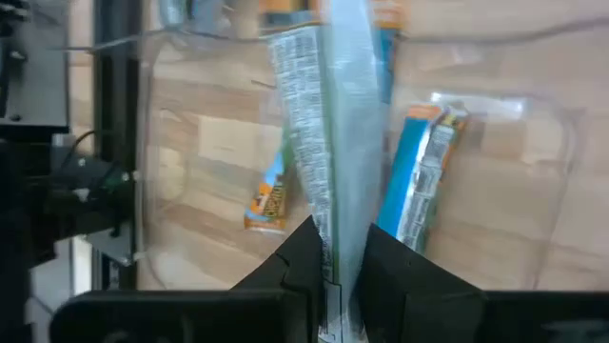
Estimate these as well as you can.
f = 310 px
**The spot at (343, 25) — depth? In inches, please. A rough figure will do.**
Looking through the camera, the spot at (343, 25) is about 3 in away.

**Can you measure the spot at (397, 193) to the spot at (343, 25)? In inches, please. A rough figure will do.**
As the crow flies, the spot at (397, 193) to the spot at (343, 25) is 6 in.

**Please report the distance between the lens and the spot at (231, 80). In inches, please. A rough figure will do.**
The spot at (231, 80) has a depth from the camera of 12 in.

